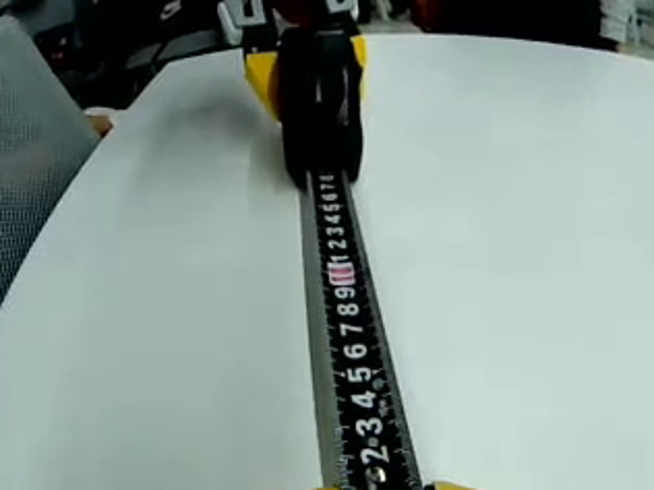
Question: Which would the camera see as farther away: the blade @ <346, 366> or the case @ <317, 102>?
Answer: case

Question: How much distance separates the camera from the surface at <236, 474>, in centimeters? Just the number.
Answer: 13.7

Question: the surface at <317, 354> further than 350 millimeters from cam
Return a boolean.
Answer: False

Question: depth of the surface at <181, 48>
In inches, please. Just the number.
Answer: 45.5

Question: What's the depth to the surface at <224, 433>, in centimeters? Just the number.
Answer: 15.0

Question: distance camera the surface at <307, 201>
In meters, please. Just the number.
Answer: 0.247

